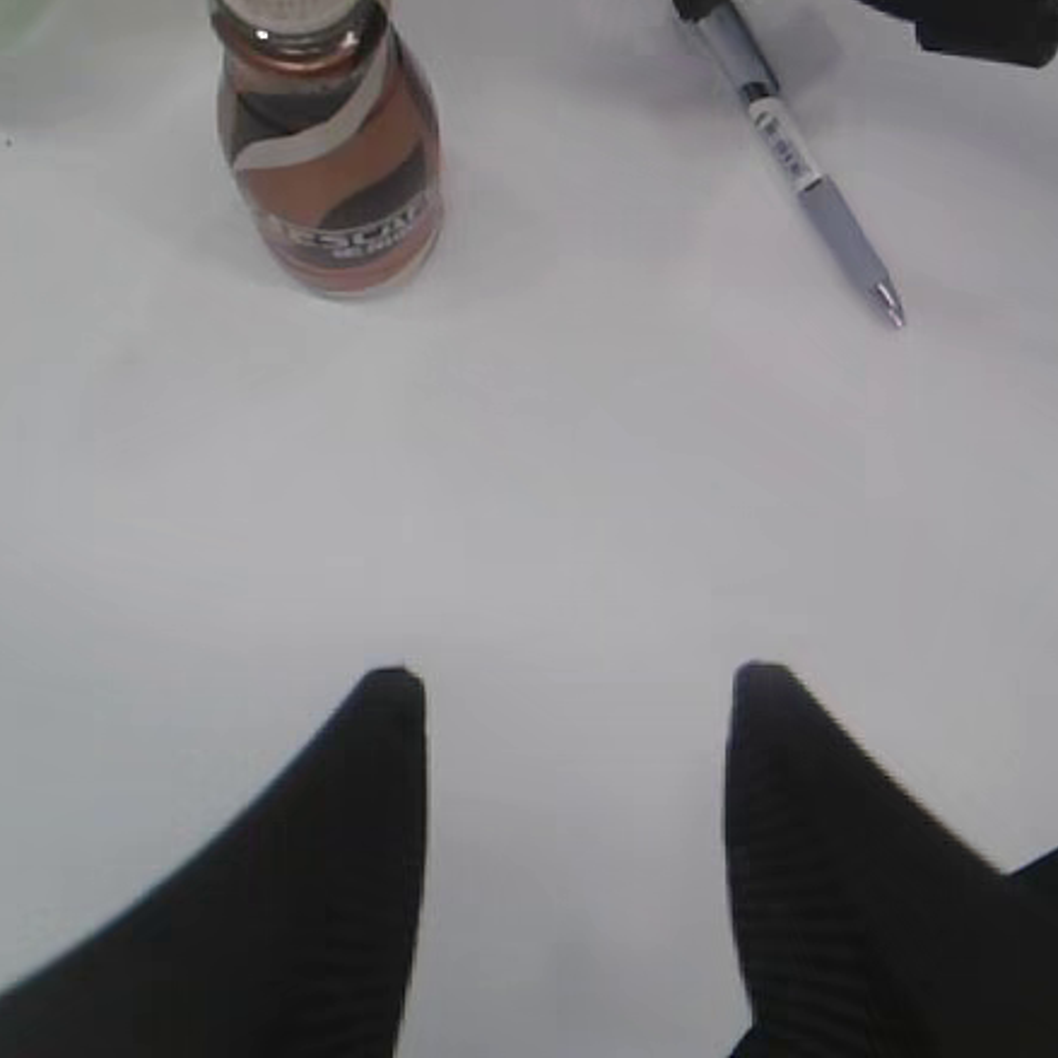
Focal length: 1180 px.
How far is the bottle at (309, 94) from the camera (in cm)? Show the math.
Physical size ≈ 5.2 cm
Endpoints: (220, 104), (426, 83)
Apparent size = √((426 - 220)² + (104 - 83)²) = 207 px
Distance from the camera = focal length × physical size / apparent size = 1180 × 5.2 / 207 = 29.6 cm
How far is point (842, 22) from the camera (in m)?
0.414
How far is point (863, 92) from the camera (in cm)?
41.1
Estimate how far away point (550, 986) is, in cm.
35.5
